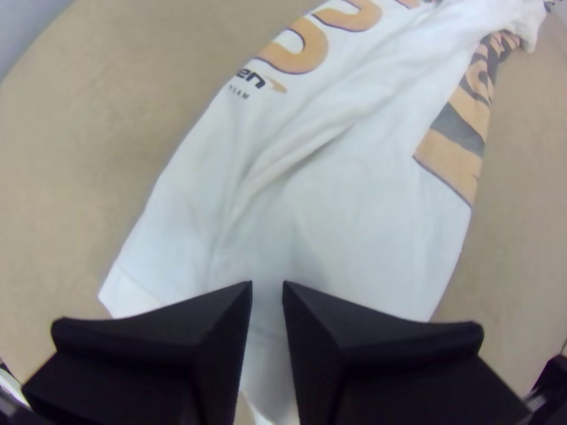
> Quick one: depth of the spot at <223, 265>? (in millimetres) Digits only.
138
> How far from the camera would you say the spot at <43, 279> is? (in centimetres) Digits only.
15.4
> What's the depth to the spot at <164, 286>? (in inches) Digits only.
5.7
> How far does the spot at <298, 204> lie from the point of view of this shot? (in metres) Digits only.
0.141
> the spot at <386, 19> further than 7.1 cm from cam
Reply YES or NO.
YES.
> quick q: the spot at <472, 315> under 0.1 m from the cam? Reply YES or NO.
NO.
